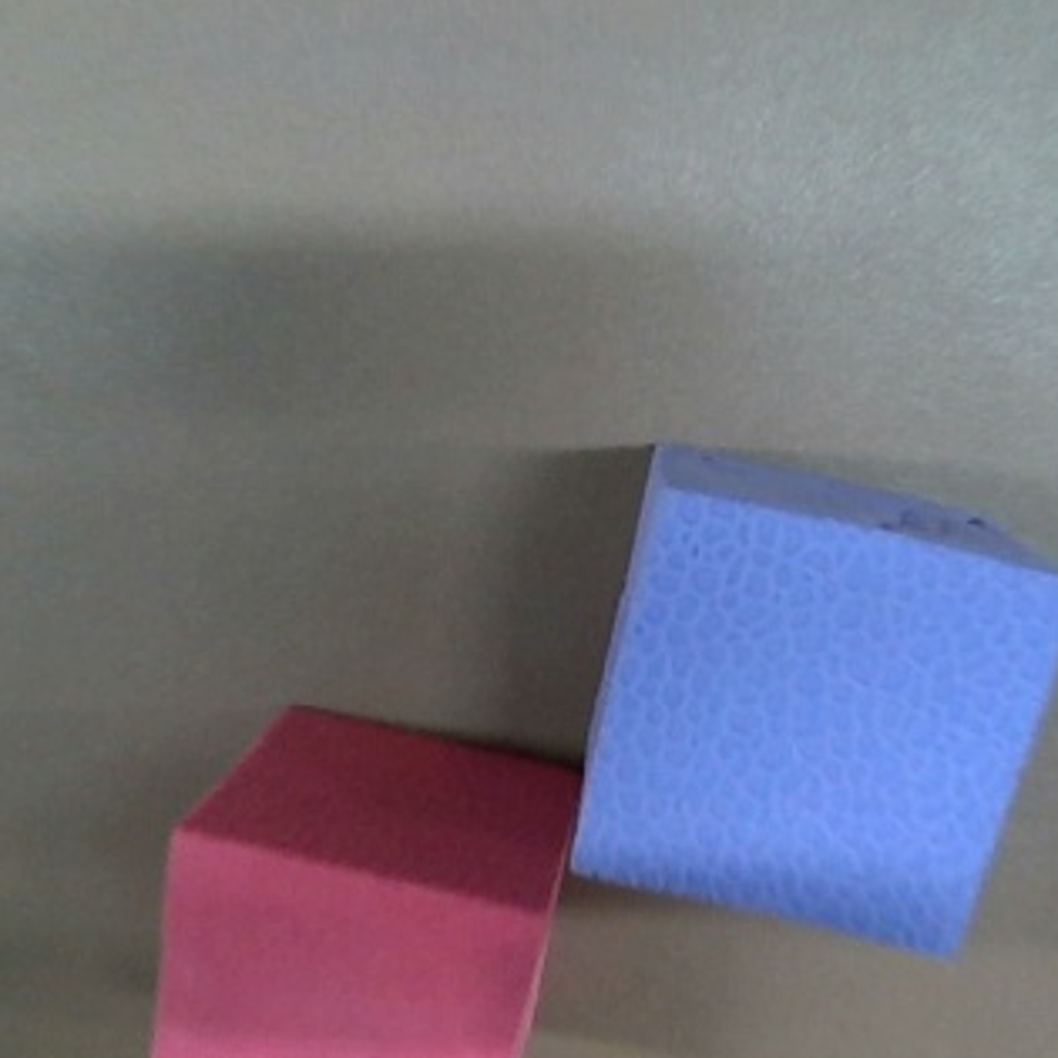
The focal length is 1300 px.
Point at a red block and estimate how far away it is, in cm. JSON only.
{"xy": [357, 965], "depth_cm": 20.1}
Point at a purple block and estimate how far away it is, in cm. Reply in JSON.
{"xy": [824, 700], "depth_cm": 18.1}
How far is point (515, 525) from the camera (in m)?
0.24
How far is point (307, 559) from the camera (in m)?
0.25
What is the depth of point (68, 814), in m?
0.27
